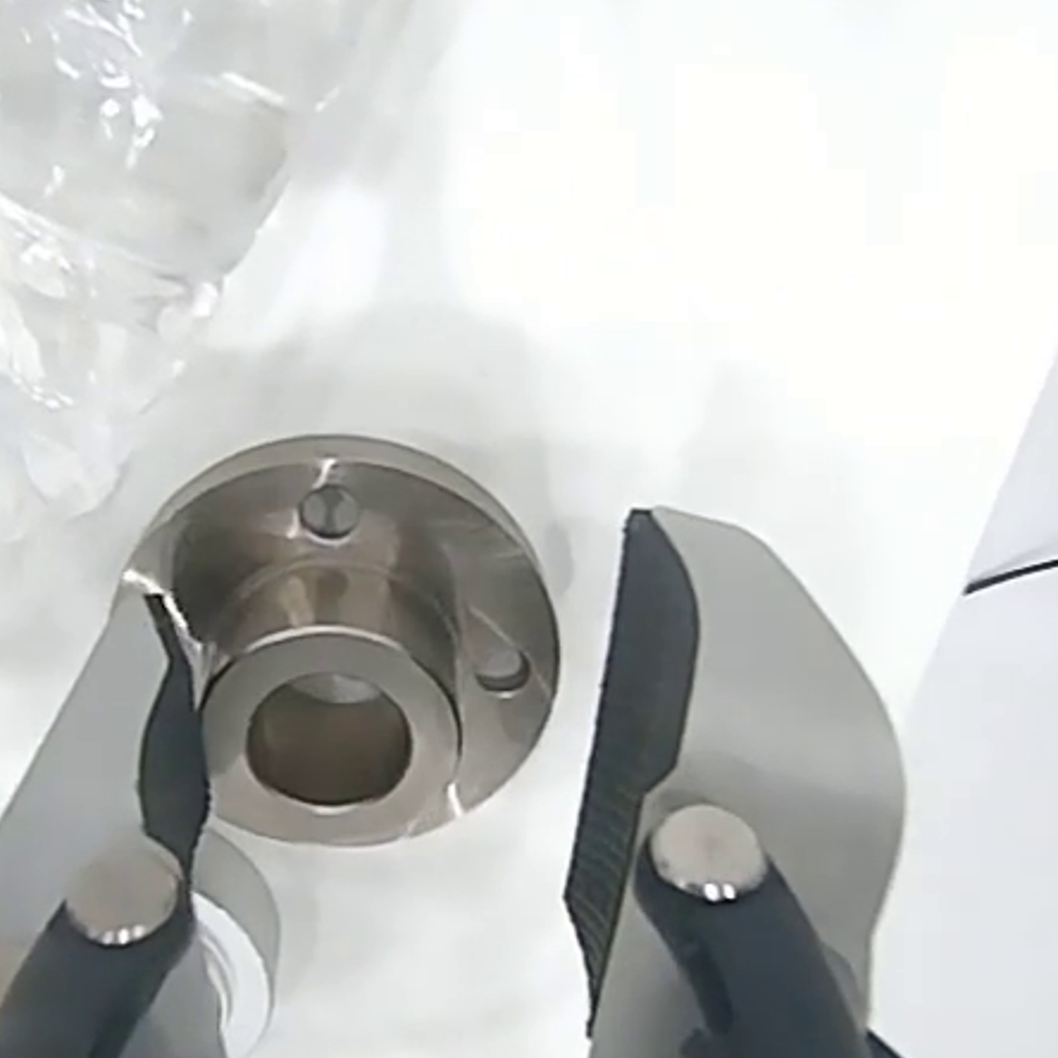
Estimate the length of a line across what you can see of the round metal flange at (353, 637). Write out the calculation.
Real span: about 4.6 cm
Opposite edges: (262, 446), (442, 823)
Span in pixels = sqrt((442 - 262)^2 + (823 - 446)^2) = 418 px
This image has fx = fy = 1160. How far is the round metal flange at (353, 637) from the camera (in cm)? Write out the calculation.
Distance = focal length * real span / span in pixels = 1160 * 4.6 / 418 = 12.8 cm
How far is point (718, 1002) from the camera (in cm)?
7.5
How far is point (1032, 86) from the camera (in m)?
0.117
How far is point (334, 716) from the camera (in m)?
0.128
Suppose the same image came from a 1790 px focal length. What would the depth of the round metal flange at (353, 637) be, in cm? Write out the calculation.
Distance = focal length * real span / span in pixels = 1790 * 4.6 / 418 = 19.7 cm
